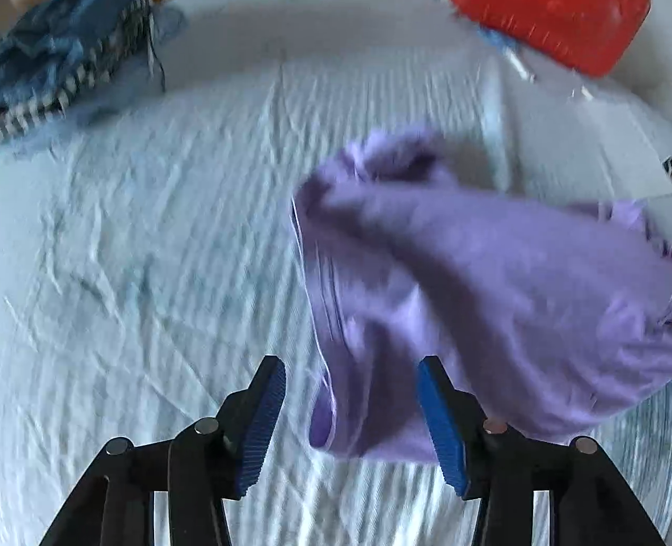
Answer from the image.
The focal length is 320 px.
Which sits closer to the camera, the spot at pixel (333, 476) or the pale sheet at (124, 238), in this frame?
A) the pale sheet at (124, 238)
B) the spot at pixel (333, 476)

B) the spot at pixel (333, 476)

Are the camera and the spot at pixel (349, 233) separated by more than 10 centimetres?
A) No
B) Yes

B) Yes

